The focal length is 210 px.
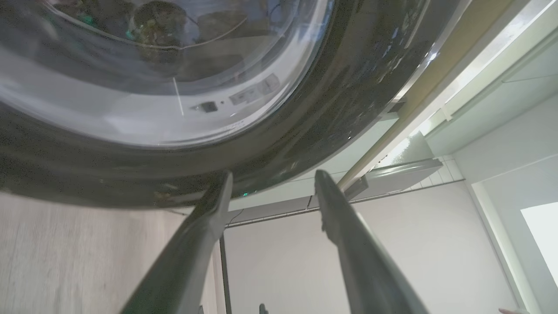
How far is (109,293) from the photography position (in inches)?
26.86

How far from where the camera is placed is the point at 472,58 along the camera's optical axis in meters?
0.304

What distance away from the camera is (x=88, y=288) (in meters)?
0.602

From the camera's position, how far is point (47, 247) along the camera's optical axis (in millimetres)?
497

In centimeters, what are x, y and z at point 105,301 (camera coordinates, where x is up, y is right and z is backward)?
(-49.5, -56.3, -66.2)

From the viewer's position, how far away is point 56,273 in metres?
0.508

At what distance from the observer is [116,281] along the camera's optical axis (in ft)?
2.370

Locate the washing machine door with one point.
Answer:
(331,104)

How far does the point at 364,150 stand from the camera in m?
0.624

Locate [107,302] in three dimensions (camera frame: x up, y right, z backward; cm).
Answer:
(-50.1, -56.1, -66.4)

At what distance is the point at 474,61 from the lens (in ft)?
1.006
